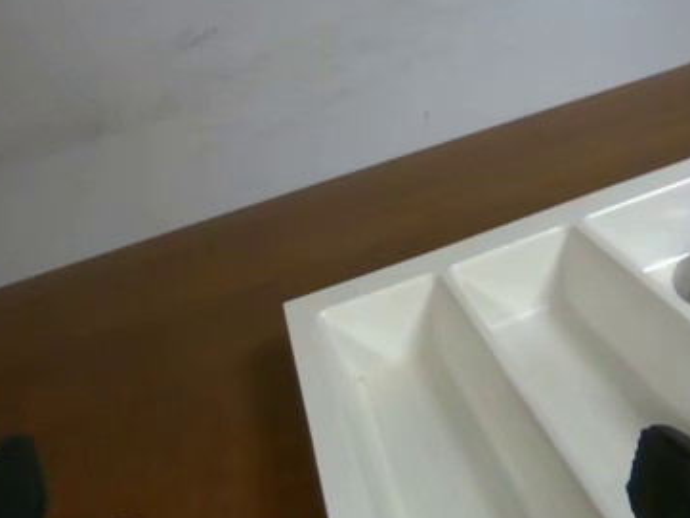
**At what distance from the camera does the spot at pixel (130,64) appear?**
54.1 centimetres.

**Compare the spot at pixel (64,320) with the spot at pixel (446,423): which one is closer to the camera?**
The spot at pixel (446,423).

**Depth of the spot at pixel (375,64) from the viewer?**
57.1 centimetres.

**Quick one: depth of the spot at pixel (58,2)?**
51.1 centimetres.

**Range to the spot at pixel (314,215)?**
56.2 centimetres.

